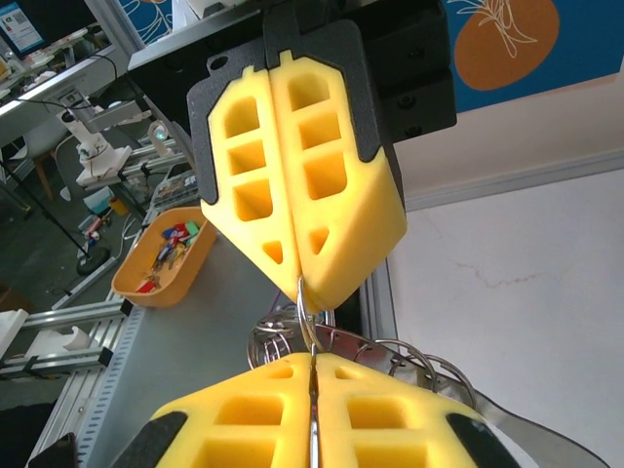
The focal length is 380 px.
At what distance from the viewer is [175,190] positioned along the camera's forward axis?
1.04 metres

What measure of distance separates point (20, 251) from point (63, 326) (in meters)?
2.67

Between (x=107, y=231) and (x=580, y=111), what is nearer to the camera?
(x=580, y=111)

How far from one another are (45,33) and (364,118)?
0.85 metres

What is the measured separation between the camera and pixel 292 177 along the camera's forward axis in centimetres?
9.4

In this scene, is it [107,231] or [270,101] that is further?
[107,231]

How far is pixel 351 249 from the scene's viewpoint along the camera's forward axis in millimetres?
90

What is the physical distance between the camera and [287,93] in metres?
0.10

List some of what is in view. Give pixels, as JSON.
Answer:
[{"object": "keyring", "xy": [307, 310]}]

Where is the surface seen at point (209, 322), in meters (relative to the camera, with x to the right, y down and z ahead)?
(-0.191, 0.167, 0.723)

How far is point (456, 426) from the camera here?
6.1cm

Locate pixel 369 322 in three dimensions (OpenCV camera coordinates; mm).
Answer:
(96, 143, 621)

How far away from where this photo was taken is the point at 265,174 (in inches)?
3.77

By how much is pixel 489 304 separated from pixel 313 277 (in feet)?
1.86

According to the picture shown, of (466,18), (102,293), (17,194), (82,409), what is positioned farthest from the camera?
(17,194)

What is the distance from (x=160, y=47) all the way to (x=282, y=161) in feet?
0.21

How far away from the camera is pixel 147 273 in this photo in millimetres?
861

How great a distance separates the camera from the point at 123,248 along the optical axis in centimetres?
246.3
